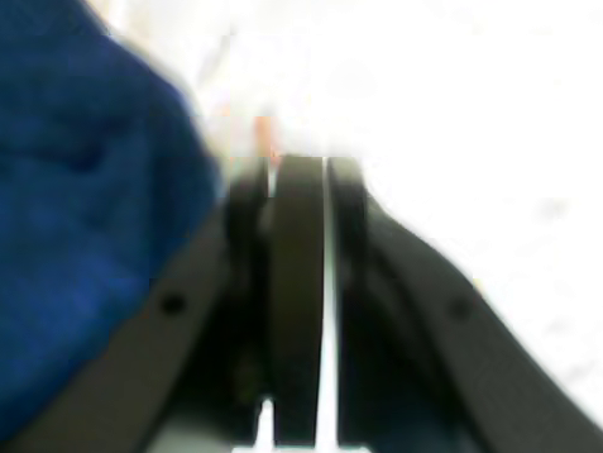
<question>Calculate the distance from the spot at (120, 91) to the spot at (312, 19). Measure in cm. Digits only.</question>
<answer>5</answer>
<question>the spot at (312, 19) further than 30 centimetres from cam</question>
<answer>no</answer>
<question>depth from camera for the spot at (549, 170)
Measure in cm. Digits only.</question>
<answer>18</answer>
<question>Any idea how far the spot at (95, 205) is from the spot at (185, 271) in cm? Digits only.</question>
<answer>7</answer>
<question>depth from camera for the spot at (119, 104)
Measure in cm. Digits only.</question>
<answer>15</answer>
